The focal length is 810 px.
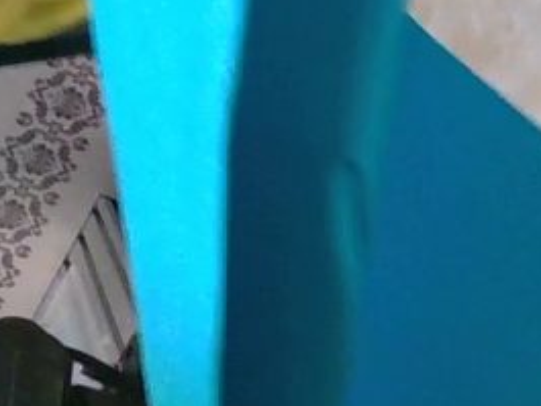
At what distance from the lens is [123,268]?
0.647m

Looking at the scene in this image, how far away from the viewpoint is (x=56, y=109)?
0.704 metres

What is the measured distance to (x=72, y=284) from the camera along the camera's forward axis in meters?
0.727

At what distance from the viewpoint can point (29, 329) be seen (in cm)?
43.9
